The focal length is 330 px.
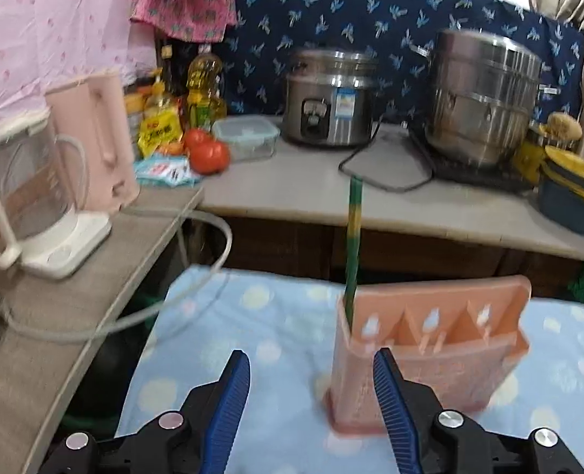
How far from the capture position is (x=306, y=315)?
0.423 metres

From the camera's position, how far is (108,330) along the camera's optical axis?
0.313m

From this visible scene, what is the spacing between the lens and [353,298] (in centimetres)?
24.9

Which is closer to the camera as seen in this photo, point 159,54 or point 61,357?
point 61,357

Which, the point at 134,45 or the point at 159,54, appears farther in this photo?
the point at 159,54

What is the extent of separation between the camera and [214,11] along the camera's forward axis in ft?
2.701

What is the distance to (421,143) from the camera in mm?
814

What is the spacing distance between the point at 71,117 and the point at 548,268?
3.537 ft

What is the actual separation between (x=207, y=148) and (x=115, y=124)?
0.883 feet

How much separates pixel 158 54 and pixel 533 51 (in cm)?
120.1

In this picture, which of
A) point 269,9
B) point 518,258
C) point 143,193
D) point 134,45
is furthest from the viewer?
point 269,9

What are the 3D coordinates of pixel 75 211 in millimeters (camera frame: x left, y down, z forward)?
(366, -52, 478)

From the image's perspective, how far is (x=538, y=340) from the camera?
1.198 feet

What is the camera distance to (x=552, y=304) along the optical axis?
426mm

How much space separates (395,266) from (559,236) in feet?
1.325

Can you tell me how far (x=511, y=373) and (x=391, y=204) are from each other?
382 millimetres

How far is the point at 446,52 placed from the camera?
614 millimetres

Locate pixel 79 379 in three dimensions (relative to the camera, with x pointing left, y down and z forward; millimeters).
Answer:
(228, 143, 276)

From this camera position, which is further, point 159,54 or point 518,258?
point 159,54

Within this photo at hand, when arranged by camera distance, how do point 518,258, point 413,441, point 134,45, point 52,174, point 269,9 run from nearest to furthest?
point 413,441 → point 52,174 → point 518,258 → point 134,45 → point 269,9

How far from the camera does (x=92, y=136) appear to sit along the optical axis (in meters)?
0.439

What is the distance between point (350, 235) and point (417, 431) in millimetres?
171

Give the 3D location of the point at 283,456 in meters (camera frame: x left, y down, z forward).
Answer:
(0.011, 0.208, 0.267)
